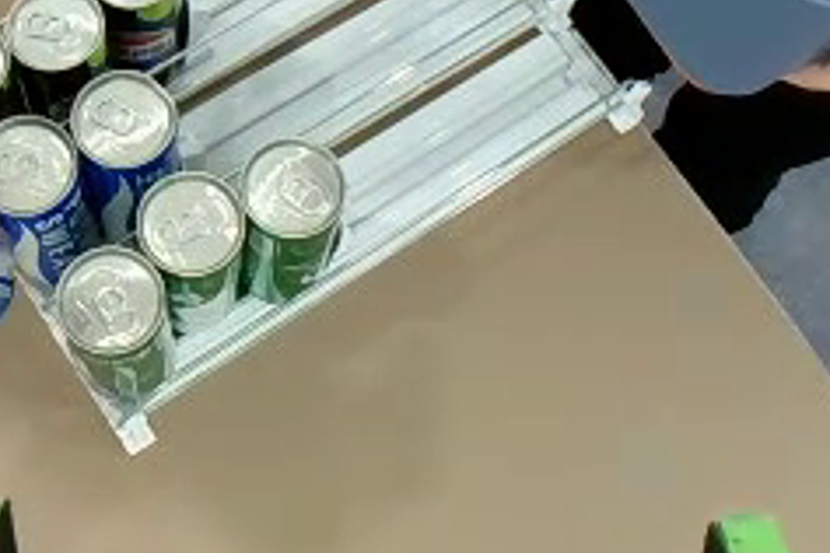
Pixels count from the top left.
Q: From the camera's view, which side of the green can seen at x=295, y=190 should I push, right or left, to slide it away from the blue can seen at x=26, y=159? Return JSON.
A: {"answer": "left"}
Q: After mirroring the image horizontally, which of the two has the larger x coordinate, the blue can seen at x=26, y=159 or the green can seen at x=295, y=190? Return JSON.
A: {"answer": "the blue can"}
